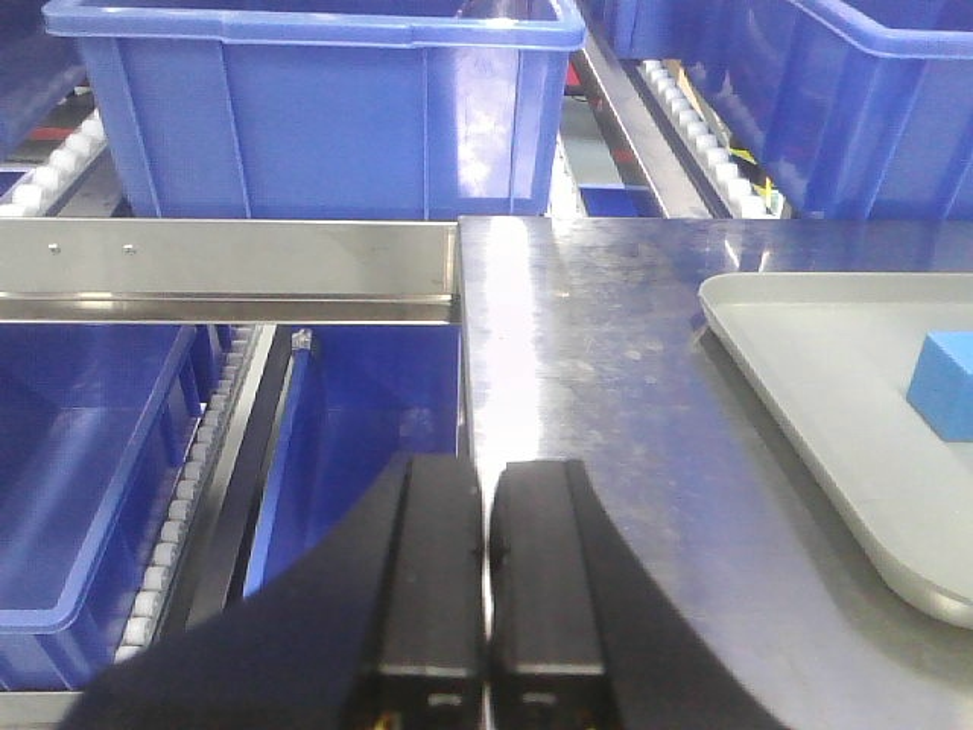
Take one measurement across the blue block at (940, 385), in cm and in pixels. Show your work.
True size ≈ 4.5 cm
Edge pixels: (940, 332), (940, 435)
Apparent size = 435 - 332 = 103 px
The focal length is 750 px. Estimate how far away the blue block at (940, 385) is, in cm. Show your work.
Depth = focal length · true size / apparent size = 750 · 4.5 / 103 = 32.8 cm
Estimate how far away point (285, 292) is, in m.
0.607
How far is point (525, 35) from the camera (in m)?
0.494
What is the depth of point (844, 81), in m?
0.534
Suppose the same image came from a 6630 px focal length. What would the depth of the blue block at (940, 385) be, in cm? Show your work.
Depth = focal length · true size / apparent size = 6630 · 4.5 / 103 = 289.7 cm
